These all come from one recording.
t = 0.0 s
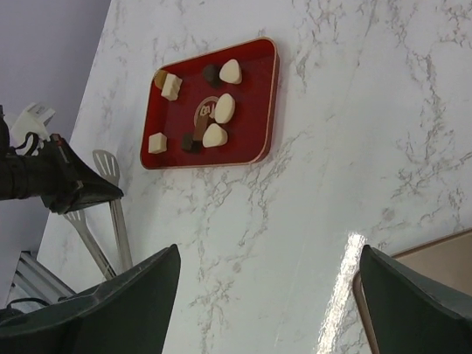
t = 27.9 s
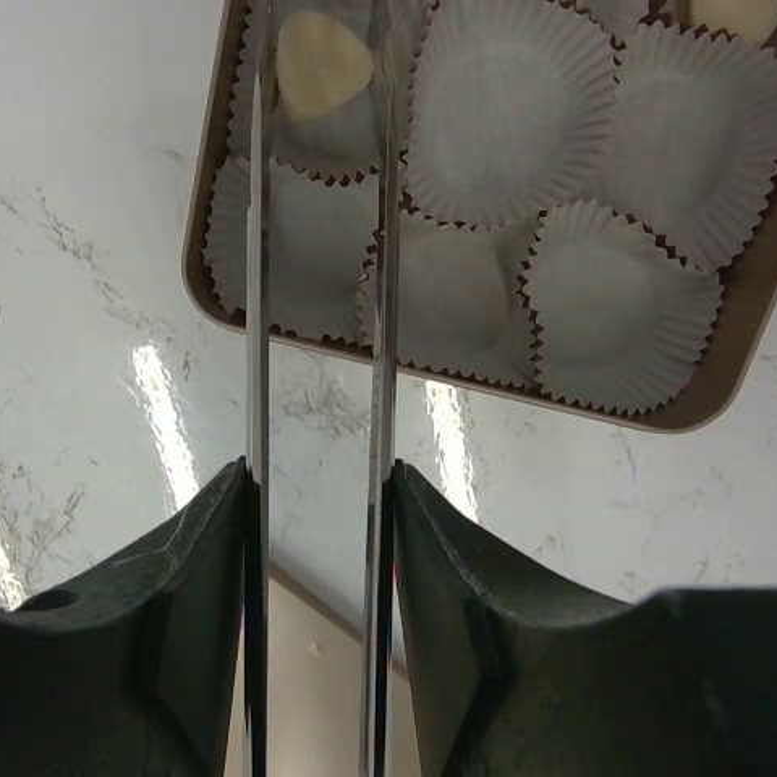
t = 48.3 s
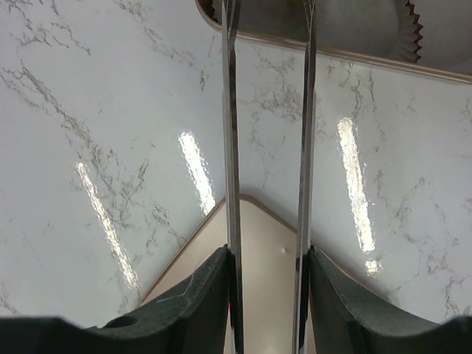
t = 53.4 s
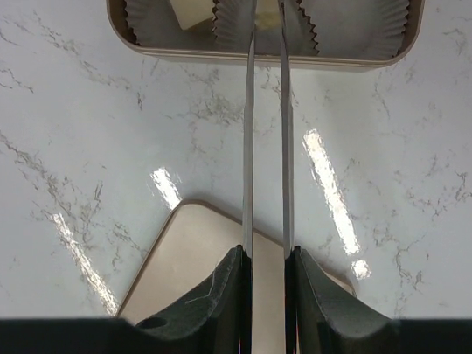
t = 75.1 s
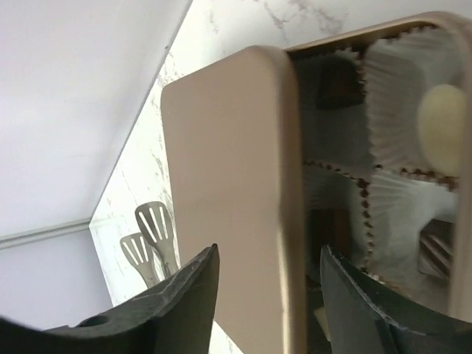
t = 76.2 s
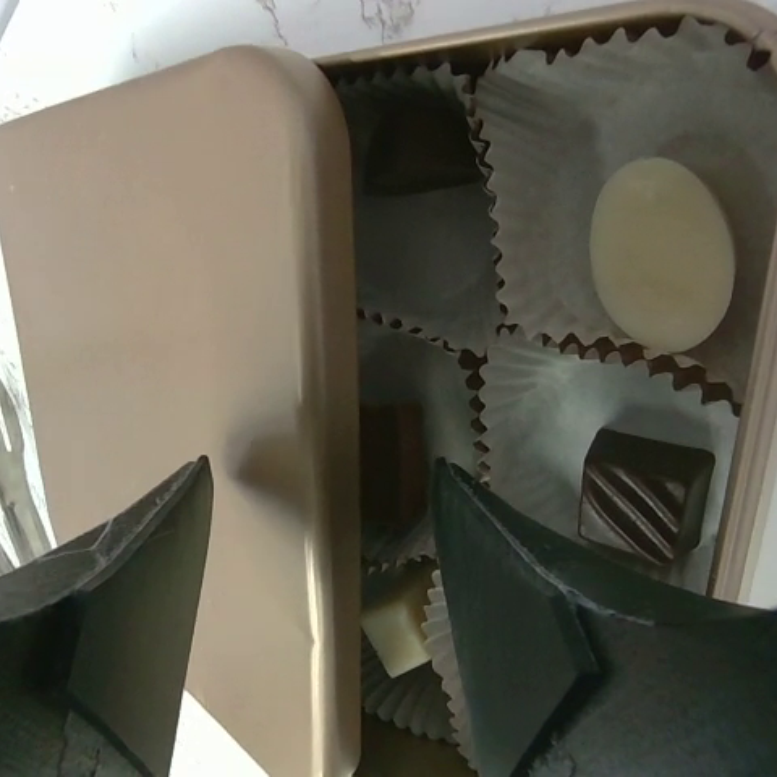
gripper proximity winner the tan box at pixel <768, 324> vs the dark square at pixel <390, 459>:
The dark square.
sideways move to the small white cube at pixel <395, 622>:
Right 2.2 cm.
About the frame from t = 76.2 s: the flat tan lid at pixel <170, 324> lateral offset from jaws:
Left 3.7 cm.
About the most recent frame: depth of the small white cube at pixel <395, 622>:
18.5 cm.
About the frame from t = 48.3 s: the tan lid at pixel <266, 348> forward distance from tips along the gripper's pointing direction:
2.9 cm.
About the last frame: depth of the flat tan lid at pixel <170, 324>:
15.9 cm.
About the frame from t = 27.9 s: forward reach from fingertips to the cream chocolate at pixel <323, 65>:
13.4 cm.
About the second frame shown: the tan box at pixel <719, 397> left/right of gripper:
Right.
